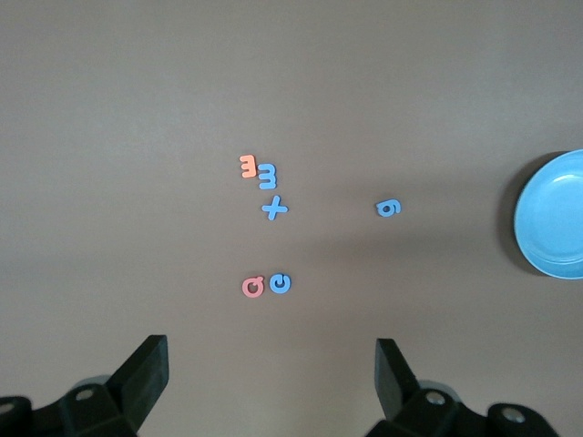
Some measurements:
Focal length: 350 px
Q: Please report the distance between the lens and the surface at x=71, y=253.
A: About 0.550 metres.
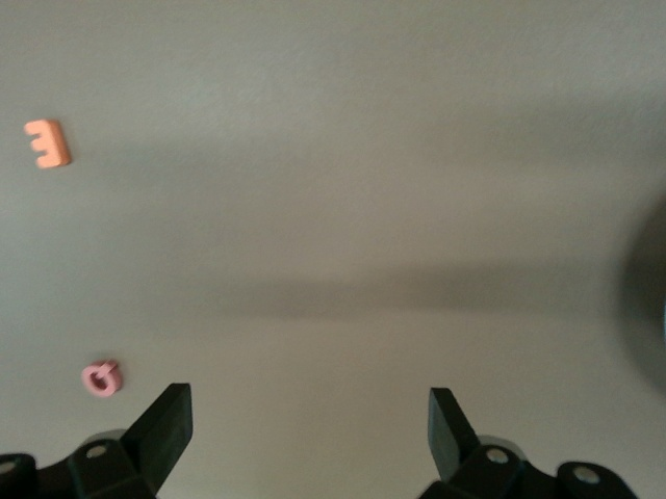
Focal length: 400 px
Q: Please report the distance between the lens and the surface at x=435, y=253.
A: About 0.254 metres.
